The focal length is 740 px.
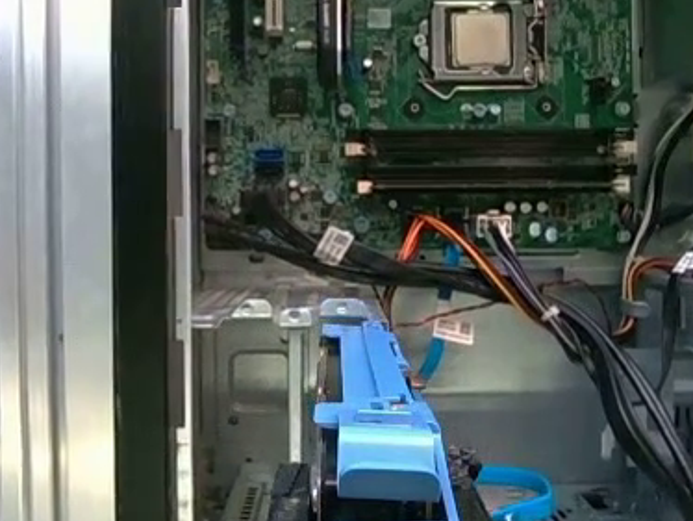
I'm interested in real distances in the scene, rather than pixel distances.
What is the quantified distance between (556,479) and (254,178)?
0.250m

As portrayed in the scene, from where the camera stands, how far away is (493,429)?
0.443 m

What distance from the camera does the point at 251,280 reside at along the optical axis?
1.386ft

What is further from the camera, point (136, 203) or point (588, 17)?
point (588, 17)

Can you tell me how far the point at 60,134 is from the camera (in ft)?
1.398

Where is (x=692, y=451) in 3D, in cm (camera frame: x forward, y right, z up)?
(42.5, 19.5, -10.7)

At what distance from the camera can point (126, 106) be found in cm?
25.4

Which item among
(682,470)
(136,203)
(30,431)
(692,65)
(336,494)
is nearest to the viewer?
(336,494)

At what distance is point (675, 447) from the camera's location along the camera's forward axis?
32.4 cm

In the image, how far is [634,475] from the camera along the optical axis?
1.437 feet

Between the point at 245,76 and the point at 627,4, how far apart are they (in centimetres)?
22.0

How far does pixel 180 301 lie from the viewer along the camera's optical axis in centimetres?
26.6

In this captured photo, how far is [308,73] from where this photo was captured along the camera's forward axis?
16.05 inches

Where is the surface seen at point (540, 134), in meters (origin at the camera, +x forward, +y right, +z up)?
(0.410, 0.108, 0.071)

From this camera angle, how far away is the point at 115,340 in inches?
10.22

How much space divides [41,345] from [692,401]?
379 millimetres

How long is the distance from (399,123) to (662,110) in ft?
0.509

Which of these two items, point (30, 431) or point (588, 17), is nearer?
point (588, 17)

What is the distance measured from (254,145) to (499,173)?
13.7 centimetres

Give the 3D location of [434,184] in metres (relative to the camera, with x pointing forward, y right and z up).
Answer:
(0.405, 0.048, 0.042)

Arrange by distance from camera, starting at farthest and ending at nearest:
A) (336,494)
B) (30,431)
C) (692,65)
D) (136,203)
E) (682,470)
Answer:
(30,431)
(692,65)
(682,470)
(136,203)
(336,494)

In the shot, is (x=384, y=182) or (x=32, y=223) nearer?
(x=384, y=182)

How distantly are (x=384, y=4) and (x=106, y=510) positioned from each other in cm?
33.6
